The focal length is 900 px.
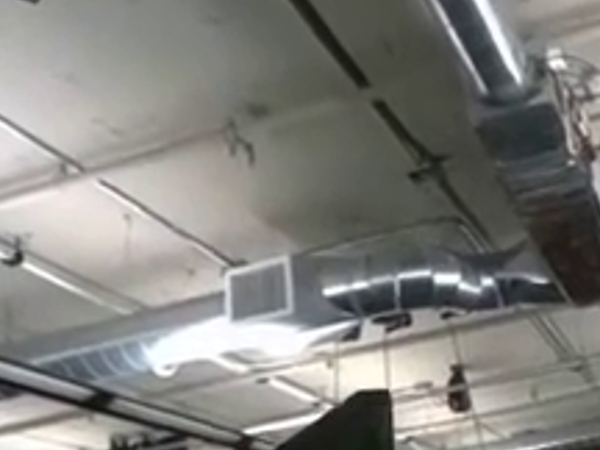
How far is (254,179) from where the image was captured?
3.002 meters

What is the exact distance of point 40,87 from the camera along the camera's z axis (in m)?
2.590

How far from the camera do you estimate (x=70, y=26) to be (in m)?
2.395

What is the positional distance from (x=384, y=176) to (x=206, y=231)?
667 millimetres

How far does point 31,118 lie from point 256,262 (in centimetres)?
105.6

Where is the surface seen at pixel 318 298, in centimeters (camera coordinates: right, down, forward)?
(7.8, 27.4, 337.6)

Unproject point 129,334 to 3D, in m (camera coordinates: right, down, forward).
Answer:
(-0.633, 0.427, 3.645)

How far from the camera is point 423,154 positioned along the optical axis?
114.64 inches

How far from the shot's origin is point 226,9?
92.64 inches

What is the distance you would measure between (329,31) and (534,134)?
0.604m

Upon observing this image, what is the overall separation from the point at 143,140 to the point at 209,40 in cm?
48.5

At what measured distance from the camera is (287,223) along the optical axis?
3.222m

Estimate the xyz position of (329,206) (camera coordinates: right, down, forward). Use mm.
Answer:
(112, -60, 3148)

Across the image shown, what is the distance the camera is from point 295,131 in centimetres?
279.4

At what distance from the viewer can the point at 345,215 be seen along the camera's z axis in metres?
3.205

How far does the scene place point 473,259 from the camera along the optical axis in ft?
10.943
